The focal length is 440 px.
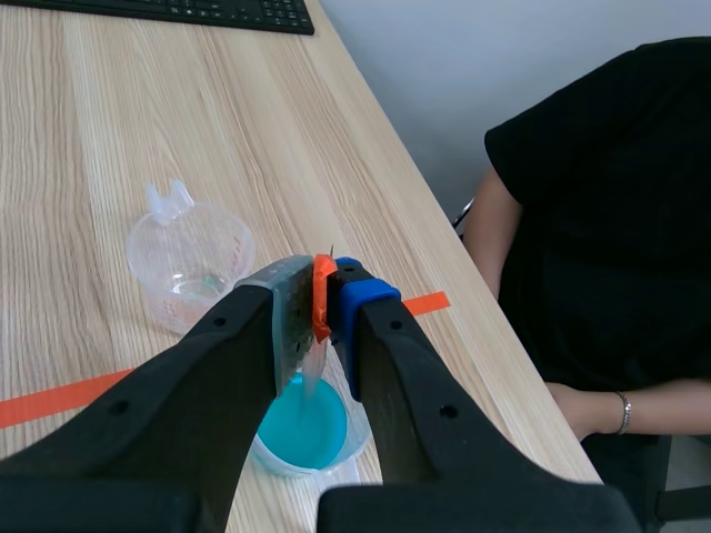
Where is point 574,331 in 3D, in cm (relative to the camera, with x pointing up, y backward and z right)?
(-9.4, -60.7, 29.8)

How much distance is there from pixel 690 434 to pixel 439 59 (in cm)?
74.0

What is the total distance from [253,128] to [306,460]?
399mm

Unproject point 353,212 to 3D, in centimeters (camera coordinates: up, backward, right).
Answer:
(6.2, -52.6, -1.0)

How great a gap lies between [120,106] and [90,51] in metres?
0.103

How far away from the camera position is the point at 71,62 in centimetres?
51.4

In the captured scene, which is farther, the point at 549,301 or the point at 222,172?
the point at 549,301

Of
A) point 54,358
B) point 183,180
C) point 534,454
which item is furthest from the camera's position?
point 183,180

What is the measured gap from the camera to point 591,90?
0.554m

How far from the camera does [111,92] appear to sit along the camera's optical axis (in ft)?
1.670

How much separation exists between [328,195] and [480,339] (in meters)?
0.243

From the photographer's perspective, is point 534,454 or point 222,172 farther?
point 222,172

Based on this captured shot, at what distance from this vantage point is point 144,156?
1.560 feet

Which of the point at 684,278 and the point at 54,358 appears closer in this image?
the point at 54,358

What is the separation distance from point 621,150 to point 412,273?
1.027 feet

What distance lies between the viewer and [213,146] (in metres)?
0.514

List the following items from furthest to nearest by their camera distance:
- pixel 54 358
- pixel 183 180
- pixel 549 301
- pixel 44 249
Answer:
1. pixel 549 301
2. pixel 183 180
3. pixel 44 249
4. pixel 54 358

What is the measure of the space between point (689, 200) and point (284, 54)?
577mm

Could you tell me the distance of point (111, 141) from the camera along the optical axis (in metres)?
0.472

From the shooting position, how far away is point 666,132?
1.669ft

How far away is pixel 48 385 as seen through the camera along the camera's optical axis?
0.330m

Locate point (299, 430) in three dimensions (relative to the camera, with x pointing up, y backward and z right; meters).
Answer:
(-0.137, -0.357, -0.052)

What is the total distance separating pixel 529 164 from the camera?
2.082ft
